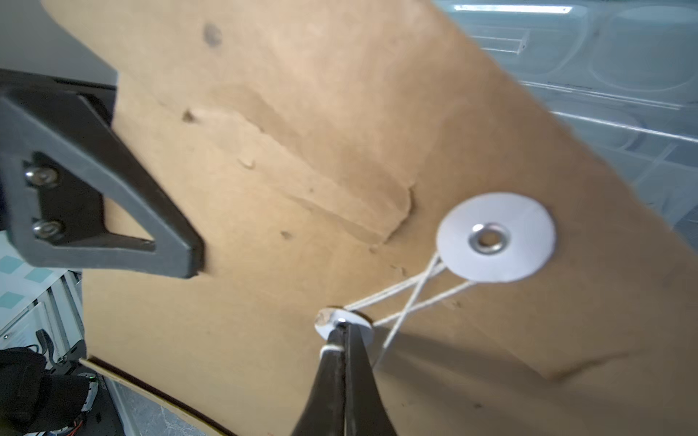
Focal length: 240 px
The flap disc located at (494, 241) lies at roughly 6.8 cm from the camera.
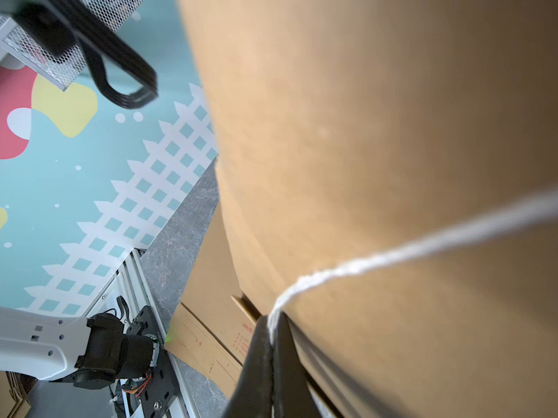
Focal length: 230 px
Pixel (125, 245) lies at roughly 63.5 cm from the camera.
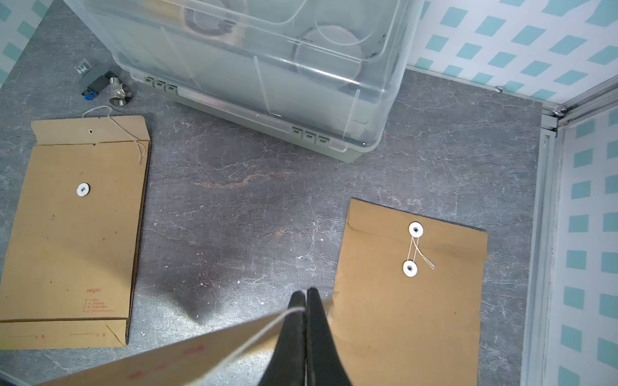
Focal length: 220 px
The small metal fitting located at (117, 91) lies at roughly 43.5 cm from the camera.
